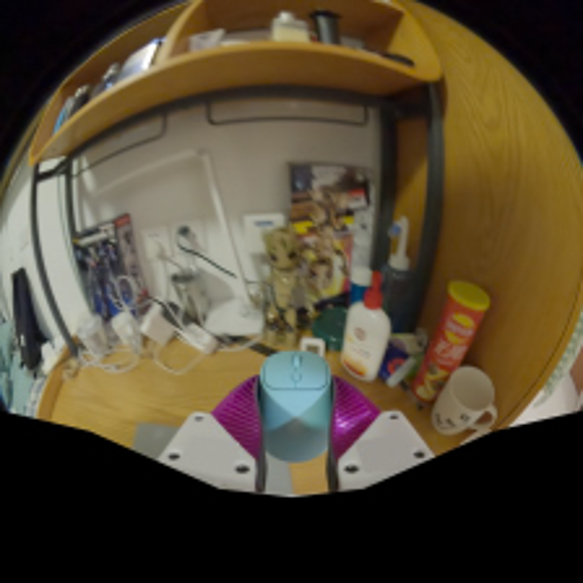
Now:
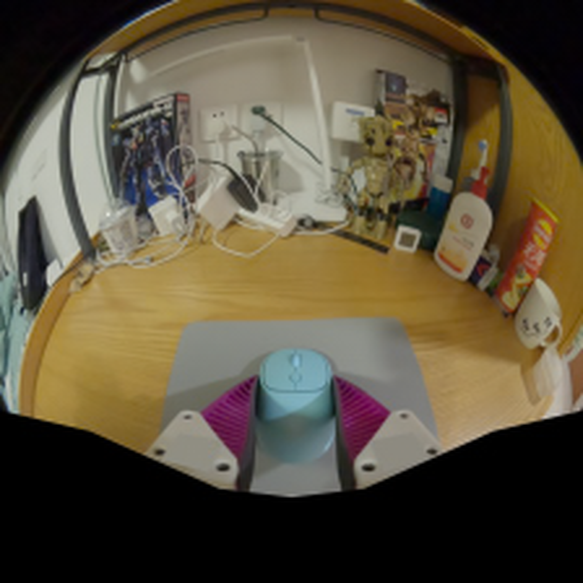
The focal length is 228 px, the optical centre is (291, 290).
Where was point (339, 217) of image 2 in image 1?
[257, 329]
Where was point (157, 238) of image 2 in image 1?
[121, 346]
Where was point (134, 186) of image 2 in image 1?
[99, 297]
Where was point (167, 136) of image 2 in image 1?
[115, 260]
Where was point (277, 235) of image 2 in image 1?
[202, 353]
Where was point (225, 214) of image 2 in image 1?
[165, 333]
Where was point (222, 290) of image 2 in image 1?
[159, 401]
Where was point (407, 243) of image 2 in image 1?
[313, 351]
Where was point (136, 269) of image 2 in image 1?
[107, 373]
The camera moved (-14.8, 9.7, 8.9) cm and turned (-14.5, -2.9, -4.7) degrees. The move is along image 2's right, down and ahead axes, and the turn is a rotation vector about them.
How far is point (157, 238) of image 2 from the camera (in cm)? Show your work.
Same point in image 1: (121, 346)
Lens distortion: too large to triangulate
Depth by eye ≈ 40.6 cm
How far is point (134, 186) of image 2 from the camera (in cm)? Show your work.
Same point in image 1: (99, 297)
Lens distortion: too large to triangulate
Depth by eye ≈ 38.6 cm
